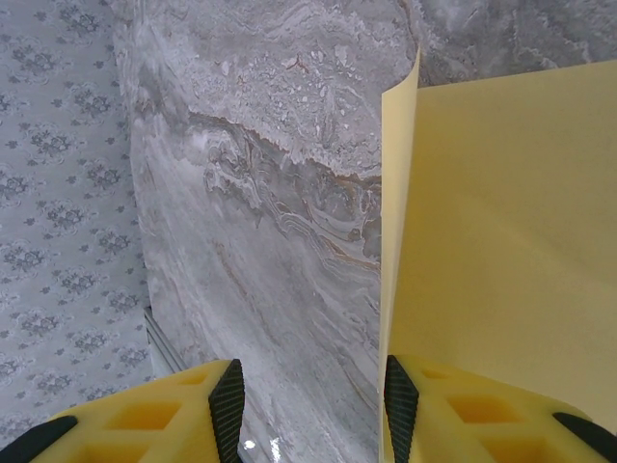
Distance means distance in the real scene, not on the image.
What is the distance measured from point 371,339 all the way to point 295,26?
16.9cm

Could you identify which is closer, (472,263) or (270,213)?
(472,263)

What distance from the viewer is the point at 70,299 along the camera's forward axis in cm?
63.2

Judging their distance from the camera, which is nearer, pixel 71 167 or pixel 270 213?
pixel 270 213

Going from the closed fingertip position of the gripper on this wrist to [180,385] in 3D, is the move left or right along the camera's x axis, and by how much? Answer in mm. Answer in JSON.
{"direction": "left", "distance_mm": 27}

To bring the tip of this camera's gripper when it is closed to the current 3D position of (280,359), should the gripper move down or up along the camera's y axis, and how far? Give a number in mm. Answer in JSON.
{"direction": "down", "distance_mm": 61}

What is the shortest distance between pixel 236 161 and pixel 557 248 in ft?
0.72

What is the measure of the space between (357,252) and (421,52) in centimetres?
9.5

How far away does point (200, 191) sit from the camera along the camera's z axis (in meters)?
0.36

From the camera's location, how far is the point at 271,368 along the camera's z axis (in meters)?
0.30

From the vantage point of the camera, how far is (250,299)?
0.31 meters

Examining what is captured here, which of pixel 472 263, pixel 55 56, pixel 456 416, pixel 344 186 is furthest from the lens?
pixel 55 56

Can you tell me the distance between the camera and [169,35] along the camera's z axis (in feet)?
1.15

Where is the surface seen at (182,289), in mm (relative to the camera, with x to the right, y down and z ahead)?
(-158, 72, 469)

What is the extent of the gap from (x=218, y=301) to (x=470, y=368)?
27.0cm

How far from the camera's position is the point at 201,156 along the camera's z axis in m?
0.34

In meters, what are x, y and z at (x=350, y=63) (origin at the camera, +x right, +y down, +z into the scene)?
(0.019, -0.077, 0.172)

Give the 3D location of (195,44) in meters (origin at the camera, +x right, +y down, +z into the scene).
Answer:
(-0.094, -0.154, 0.307)

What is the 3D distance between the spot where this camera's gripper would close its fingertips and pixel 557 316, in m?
0.08

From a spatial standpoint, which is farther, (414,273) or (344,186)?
(344,186)

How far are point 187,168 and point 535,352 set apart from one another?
0.33m

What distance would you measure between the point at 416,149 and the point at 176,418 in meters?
0.13

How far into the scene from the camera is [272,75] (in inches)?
8.83

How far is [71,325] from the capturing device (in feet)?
2.10

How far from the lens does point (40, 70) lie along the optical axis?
1.789ft

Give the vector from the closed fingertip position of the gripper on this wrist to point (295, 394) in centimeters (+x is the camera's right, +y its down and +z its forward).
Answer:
(-1.2, 8.4, 18.2)

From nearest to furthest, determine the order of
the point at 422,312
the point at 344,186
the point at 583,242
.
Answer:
the point at 583,242, the point at 422,312, the point at 344,186
